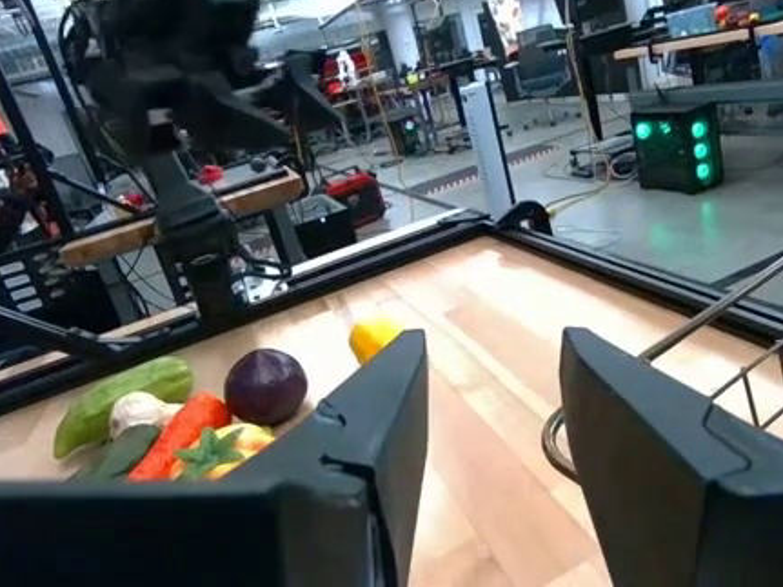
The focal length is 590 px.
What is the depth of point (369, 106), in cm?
553.0
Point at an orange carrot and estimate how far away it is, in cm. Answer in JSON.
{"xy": [202, 415], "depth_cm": 47.6}
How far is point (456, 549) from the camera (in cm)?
31.2
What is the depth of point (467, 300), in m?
0.631
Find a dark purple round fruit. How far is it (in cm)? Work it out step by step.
Pixel: (266, 384)
Edge pixels: (228, 374), (302, 399)
Apparent span = √((302 - 228)² + (399 - 374)²) = 78 px
Real span ≈ 6.4 cm
Depth = focal length · real span / apparent span = 590 · 6.4 / 78 = 48.4 cm
